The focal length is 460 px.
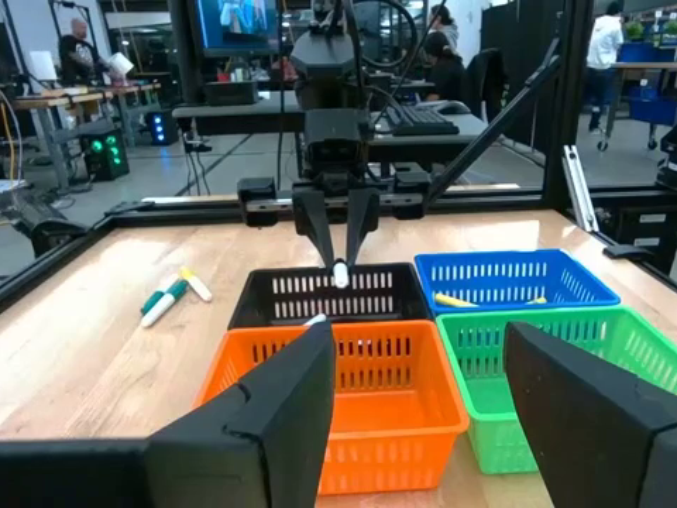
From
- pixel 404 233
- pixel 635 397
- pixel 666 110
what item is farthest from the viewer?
pixel 666 110

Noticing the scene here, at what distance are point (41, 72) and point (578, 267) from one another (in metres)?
4.295

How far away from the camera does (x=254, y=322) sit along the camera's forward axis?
1.316 ft

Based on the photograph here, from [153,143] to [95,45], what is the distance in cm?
103.9

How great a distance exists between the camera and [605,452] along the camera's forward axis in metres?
0.064

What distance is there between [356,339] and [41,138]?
421.2 cm

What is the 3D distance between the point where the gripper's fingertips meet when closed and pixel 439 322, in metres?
0.234

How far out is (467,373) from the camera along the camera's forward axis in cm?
34.9

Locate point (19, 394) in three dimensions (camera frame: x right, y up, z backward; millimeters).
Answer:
(-253, -112, -378)

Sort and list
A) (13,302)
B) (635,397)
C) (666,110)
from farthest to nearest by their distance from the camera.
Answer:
1. (666,110)
2. (13,302)
3. (635,397)

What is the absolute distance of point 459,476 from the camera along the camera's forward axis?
272 millimetres

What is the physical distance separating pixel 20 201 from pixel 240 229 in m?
3.126

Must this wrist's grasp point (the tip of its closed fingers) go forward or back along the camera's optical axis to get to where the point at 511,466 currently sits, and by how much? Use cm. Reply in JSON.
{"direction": "forward", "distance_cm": 15.6}

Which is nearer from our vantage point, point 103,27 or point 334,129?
point 334,129

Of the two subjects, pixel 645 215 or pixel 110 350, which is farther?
pixel 645 215

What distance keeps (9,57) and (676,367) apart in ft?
15.672

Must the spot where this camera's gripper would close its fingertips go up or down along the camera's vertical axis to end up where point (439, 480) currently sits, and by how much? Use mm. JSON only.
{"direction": "down", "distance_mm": 112}

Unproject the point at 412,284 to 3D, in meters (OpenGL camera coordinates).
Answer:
(0.066, -0.027, -0.404)

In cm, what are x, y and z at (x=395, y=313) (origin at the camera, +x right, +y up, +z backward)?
(5.5, -5.8, -43.7)

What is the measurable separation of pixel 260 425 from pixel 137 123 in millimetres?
5071

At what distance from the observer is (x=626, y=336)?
326mm

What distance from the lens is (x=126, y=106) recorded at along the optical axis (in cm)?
433.9

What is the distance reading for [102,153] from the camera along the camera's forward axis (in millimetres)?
3759

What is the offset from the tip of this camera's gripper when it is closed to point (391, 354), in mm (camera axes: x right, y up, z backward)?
(22, -56, -233)

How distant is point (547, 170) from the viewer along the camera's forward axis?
0.739 meters

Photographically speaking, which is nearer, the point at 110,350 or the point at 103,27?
the point at 110,350

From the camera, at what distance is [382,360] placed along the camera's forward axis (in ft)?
1.123
